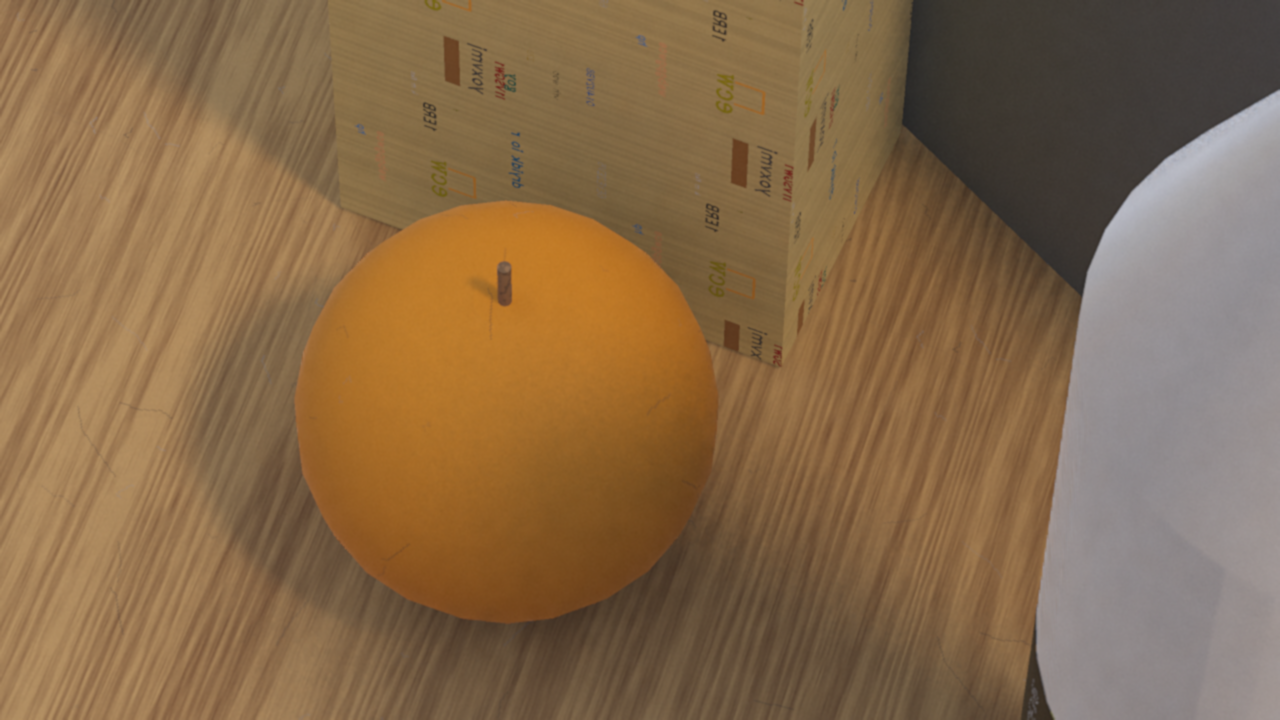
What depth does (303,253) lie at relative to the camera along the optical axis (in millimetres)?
985

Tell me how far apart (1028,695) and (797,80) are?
16.4cm

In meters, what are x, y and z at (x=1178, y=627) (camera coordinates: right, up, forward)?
(0.073, -0.036, 0.692)

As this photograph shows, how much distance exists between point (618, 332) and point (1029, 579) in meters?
0.102

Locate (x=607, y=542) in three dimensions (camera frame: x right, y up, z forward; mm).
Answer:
(-6, -32, 898)

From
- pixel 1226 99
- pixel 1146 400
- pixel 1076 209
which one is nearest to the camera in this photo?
pixel 1146 400

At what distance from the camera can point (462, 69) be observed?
93.6cm

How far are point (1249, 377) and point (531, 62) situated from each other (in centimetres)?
28.7

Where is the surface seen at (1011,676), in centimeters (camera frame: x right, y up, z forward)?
(6.8, -5.8, 93.3)

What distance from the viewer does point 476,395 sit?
0.886m

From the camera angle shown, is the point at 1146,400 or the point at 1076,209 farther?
the point at 1076,209

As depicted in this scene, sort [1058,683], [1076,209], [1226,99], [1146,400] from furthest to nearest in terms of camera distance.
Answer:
[1076,209] > [1226,99] > [1058,683] > [1146,400]

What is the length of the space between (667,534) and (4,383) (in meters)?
0.140

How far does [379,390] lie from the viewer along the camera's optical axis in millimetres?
891

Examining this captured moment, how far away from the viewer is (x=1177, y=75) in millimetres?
904

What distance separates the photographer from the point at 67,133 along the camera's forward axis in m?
1.000

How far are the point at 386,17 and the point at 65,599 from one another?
4.83 inches

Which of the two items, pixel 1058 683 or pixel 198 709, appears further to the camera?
pixel 198 709

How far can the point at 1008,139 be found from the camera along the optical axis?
97.1cm

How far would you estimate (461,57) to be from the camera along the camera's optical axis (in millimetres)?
933

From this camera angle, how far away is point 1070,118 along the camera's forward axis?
94.6cm

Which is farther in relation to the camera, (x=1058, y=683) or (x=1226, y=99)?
(x=1226, y=99)

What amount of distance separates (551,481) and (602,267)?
42 mm
